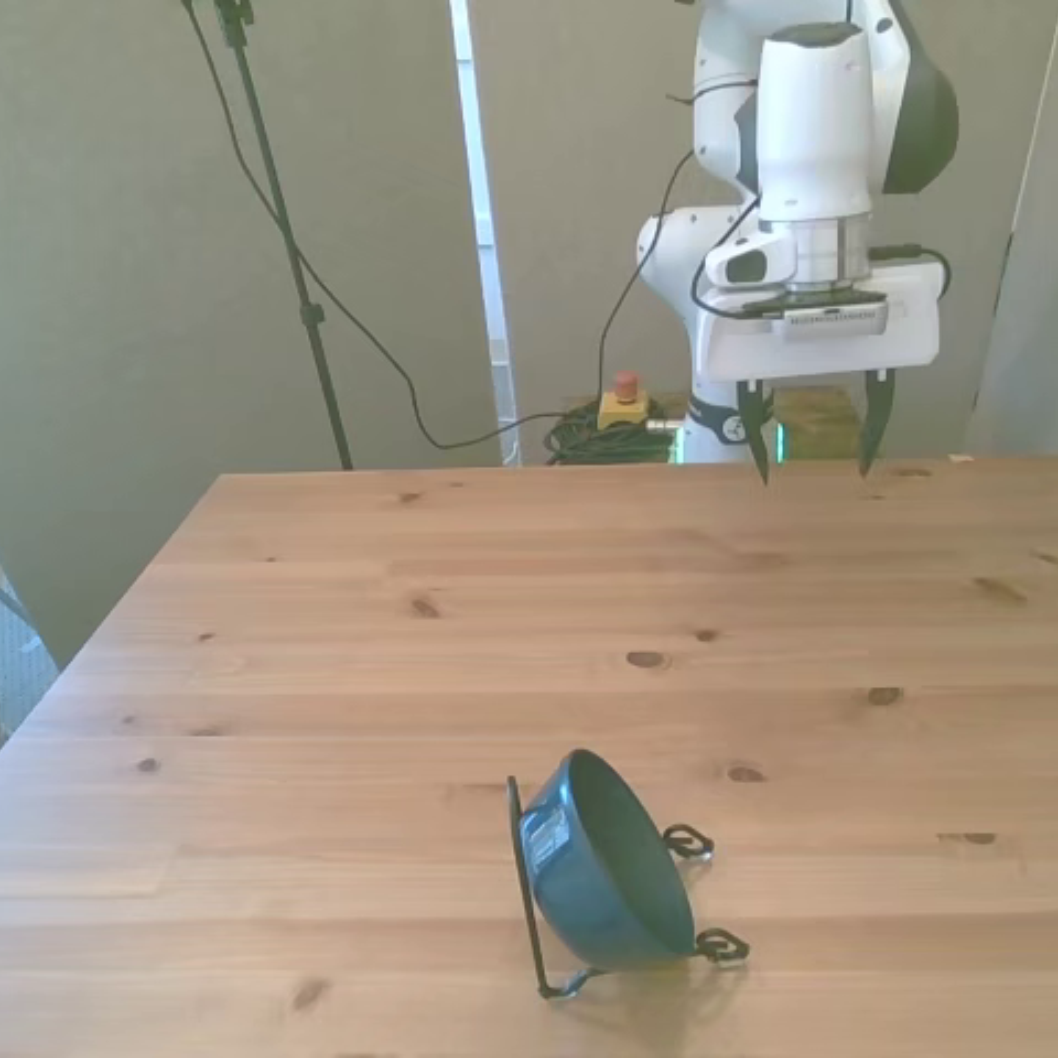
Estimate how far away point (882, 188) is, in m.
0.72
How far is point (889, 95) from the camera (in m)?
0.68
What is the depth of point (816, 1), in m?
0.78
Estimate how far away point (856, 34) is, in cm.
60.7
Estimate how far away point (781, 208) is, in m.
0.65
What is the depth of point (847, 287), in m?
0.68
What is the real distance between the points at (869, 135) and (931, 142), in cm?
8.9
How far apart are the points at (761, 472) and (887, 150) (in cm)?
27.5
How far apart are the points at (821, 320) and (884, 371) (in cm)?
7.1
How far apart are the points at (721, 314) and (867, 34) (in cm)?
29.3
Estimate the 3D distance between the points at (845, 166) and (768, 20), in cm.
28.7
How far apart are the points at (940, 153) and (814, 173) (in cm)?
14.6
